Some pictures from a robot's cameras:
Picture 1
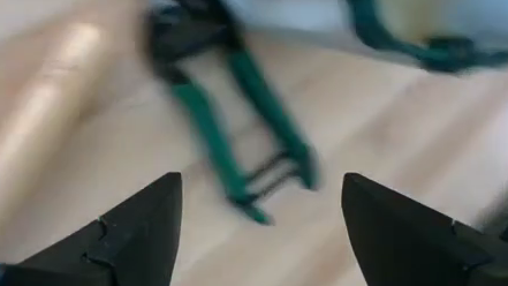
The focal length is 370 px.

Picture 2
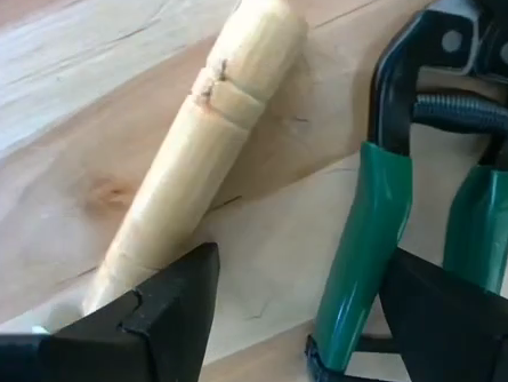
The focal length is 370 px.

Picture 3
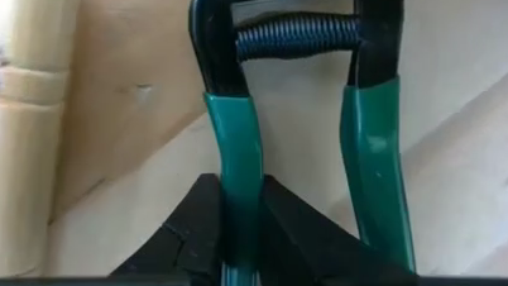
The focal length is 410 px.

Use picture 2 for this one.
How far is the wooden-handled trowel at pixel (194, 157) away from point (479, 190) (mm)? 70 millimetres
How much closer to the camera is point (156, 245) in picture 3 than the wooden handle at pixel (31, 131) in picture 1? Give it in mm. 70 millimetres
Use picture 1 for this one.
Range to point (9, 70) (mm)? 137 millimetres
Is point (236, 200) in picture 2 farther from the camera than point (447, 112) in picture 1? no
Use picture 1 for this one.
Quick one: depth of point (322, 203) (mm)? 228 millimetres
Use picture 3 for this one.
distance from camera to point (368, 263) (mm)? 66 millimetres
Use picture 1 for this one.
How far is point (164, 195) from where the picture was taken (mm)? 88 millimetres
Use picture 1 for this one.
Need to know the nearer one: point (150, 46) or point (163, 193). point (163, 193)
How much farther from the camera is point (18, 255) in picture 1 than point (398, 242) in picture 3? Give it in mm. 50 millimetres
